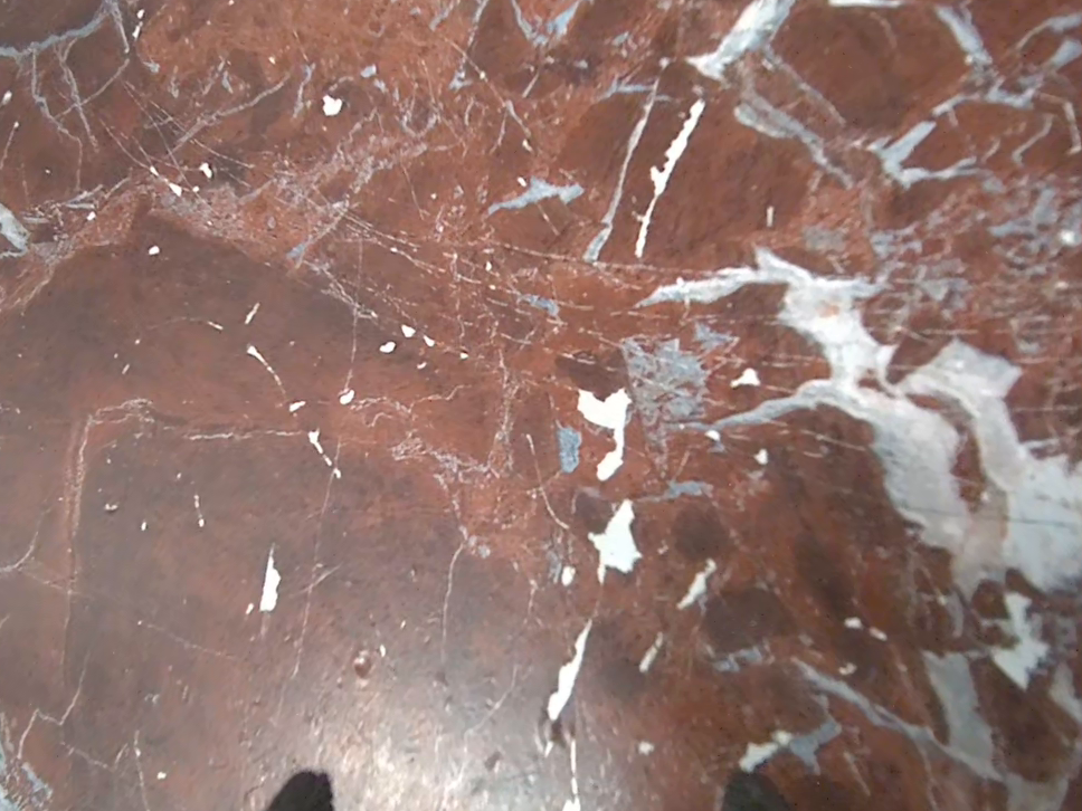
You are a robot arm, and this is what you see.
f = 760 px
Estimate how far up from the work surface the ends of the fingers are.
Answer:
Roughly 5.1 cm
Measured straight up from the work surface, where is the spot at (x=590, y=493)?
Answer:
Roughly 0.0 cm
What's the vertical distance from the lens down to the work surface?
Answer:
Roughly 14.5 cm
